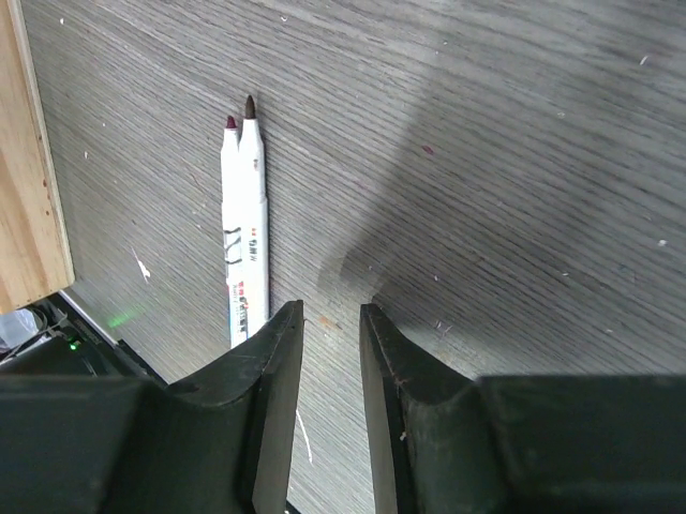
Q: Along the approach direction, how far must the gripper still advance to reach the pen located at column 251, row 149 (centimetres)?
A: 4.0
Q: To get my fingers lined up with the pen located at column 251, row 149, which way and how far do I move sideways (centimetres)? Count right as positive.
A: -2.7
